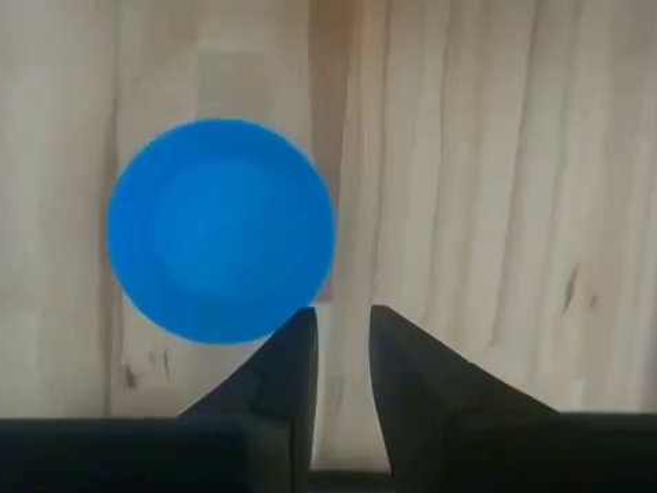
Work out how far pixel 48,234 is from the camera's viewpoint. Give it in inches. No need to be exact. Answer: Close to 10 inches.
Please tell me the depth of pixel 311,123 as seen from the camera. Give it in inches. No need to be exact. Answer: Roughly 11 inches from the viewpoint.
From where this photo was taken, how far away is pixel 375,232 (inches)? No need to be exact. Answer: I'd estimate 11 inches.
